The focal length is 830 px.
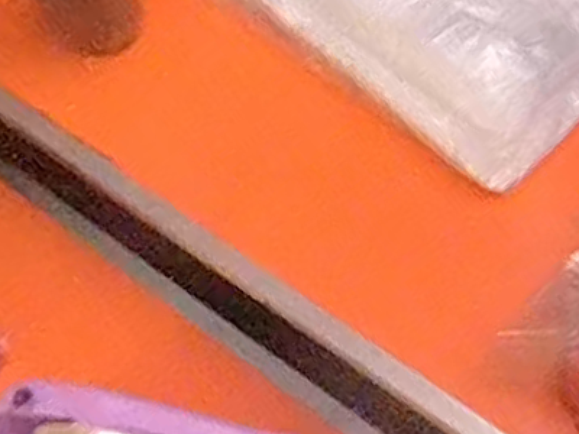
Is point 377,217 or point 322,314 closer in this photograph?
point 322,314

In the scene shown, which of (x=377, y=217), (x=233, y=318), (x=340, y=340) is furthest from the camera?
(x=233, y=318)

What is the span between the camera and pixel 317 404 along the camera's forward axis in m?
0.605

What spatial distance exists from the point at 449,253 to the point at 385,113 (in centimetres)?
11.5

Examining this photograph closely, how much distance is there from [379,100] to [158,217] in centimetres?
18.0

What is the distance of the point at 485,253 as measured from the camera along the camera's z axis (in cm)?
58.1

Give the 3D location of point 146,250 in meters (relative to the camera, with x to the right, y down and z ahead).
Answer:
(-0.113, 0.028, 0.685)

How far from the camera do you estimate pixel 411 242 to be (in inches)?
23.32

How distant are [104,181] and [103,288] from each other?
0.198m

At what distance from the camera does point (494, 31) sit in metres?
0.585

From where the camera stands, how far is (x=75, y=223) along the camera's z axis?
0.706m

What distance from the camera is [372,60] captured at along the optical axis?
1.978 feet

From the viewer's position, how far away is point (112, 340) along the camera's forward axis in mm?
761

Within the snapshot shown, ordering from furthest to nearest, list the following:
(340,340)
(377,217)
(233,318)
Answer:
(233,318) → (377,217) → (340,340)

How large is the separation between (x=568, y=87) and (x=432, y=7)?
0.378 ft

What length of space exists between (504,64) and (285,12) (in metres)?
0.177

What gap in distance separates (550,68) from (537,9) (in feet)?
0.143

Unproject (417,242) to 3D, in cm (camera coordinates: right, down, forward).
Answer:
(9.3, 1.8, 59.2)

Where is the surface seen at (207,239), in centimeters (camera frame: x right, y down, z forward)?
(-5.5, 1.5, 57.6)

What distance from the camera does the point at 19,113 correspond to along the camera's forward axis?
63.8 centimetres

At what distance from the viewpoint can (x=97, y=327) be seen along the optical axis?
769 mm
